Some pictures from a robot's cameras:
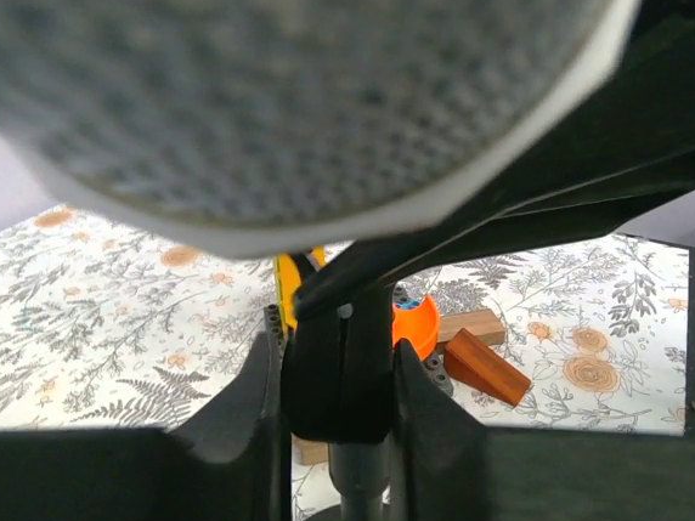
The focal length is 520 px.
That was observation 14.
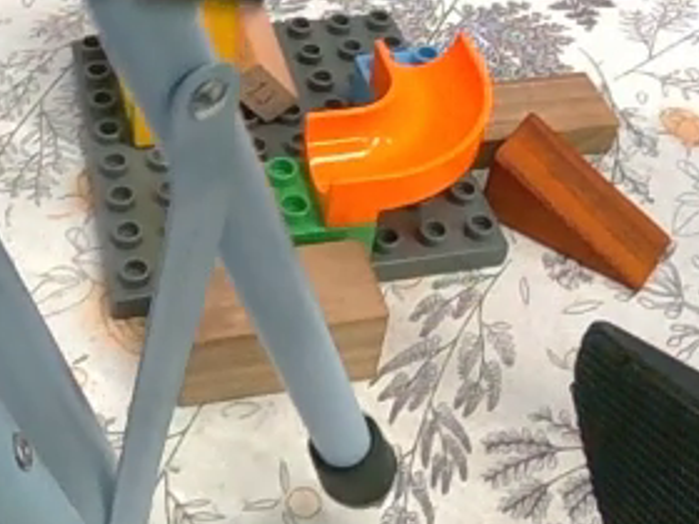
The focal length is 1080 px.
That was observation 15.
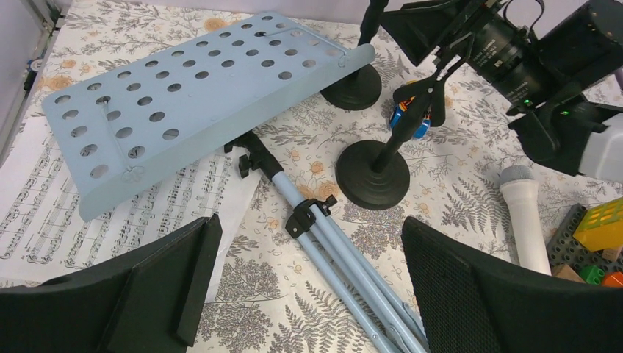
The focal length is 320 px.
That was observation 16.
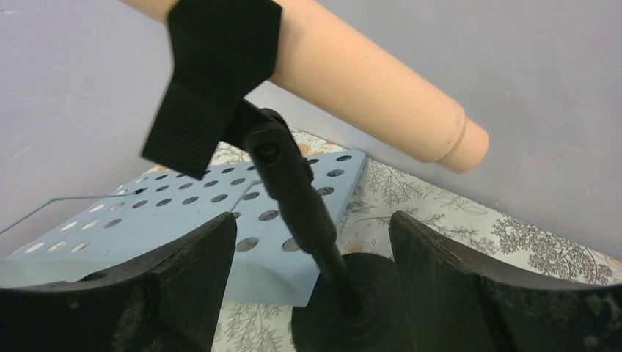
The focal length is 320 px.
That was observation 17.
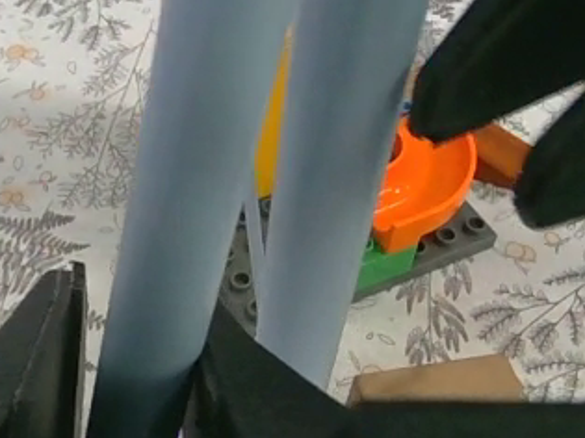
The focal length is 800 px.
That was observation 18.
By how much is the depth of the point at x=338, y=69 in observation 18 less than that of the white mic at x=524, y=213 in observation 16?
332 mm
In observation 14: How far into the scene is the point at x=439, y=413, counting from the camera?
~90 mm
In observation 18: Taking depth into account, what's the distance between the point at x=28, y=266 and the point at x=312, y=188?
~276 mm
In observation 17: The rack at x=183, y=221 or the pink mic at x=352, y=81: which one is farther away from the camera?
The rack
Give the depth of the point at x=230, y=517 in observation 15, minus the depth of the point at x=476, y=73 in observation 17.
61 mm
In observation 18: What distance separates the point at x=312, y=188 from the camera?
~119 mm
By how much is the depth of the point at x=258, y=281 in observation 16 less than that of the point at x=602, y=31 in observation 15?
72 mm
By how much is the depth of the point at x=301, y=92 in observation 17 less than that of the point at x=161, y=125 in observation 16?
267 mm
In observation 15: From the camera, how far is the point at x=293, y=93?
~371 mm
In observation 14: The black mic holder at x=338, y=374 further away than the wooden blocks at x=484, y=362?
No
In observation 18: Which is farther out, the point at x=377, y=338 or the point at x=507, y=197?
The point at x=507, y=197
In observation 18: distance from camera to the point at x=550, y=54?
~122 mm
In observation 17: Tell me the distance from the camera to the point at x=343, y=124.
~397 mm
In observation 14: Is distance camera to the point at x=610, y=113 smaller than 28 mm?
No
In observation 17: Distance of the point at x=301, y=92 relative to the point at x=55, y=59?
~547 mm
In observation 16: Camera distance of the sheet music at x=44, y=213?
~376 mm
